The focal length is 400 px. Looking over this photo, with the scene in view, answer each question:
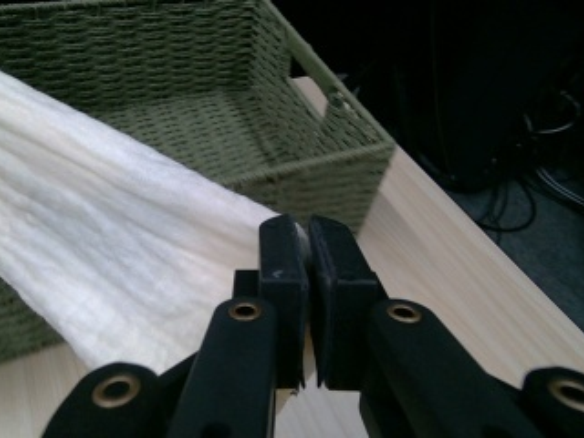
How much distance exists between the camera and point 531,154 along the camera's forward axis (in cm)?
147.0

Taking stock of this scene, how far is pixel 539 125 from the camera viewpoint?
138.0 centimetres

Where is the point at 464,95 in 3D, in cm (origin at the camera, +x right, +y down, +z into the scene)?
(53.1, -38.2, 127.1)

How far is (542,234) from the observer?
4.731 feet

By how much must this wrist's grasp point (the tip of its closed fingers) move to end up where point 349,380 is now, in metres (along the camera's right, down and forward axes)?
(0.011, 0.024, -0.037)

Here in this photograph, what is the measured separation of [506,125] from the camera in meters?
1.216

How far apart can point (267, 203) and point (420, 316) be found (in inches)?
8.06

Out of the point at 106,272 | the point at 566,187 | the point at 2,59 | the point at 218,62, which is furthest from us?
the point at 566,187

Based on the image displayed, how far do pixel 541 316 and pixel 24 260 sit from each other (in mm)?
389

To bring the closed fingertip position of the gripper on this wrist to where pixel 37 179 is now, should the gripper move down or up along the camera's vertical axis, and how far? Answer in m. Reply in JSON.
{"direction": "up", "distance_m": 0.020}

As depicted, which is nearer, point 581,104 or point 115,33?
point 115,33

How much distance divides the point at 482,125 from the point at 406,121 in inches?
10.12

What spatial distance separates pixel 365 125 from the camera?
0.309 metres

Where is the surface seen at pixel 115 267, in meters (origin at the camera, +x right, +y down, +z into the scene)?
(-0.054, 0.015, 0.117)

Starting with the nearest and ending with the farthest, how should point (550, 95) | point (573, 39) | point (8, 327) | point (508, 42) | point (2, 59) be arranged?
point (8, 327) → point (2, 59) → point (573, 39) → point (508, 42) → point (550, 95)

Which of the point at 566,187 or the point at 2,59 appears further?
the point at 566,187

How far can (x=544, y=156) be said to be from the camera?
4.972ft

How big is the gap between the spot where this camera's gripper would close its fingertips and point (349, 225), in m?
0.234

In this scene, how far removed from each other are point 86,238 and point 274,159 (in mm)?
317

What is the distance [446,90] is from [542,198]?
2.027 ft

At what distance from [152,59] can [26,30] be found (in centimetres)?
11.9

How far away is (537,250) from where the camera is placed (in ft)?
4.555

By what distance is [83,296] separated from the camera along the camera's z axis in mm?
119

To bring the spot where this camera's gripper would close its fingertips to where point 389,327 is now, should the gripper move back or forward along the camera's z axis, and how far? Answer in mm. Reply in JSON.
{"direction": "back", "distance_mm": 47}

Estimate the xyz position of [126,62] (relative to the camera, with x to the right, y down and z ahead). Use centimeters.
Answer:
(-17.6, -16.7, 40.9)

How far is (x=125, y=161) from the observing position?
110mm
